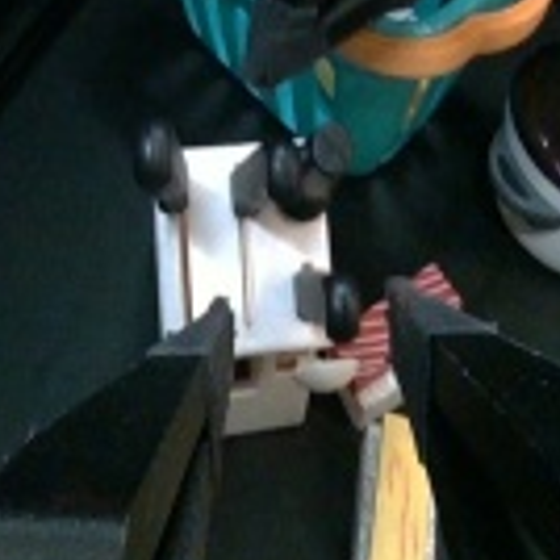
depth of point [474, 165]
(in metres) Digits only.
0.395
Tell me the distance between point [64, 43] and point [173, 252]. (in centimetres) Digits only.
24.3
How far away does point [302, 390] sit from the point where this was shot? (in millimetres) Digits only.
287
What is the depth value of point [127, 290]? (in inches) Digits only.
13.4
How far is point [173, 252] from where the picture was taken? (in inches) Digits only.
8.7
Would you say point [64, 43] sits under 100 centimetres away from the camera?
Yep
